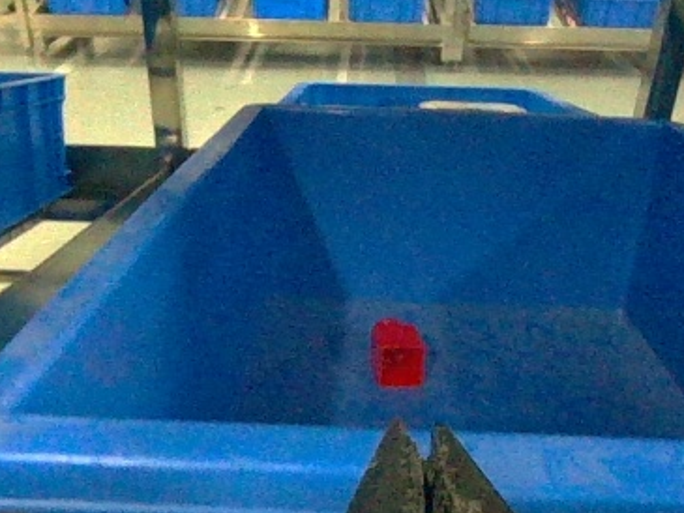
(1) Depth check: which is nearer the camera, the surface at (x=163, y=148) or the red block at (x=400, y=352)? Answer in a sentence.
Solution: Comparing the surface at (x=163, y=148) with the red block at (x=400, y=352), the nearer to the camera is the red block at (x=400, y=352).
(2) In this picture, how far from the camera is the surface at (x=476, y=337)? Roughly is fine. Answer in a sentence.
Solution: The image puts the surface at (x=476, y=337) at a depth of 61 cm.
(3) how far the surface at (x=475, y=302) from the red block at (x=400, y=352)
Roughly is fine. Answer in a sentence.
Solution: The distance from the surface at (x=475, y=302) to the red block at (x=400, y=352) is 15 cm.
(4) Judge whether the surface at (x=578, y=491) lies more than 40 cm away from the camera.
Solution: no
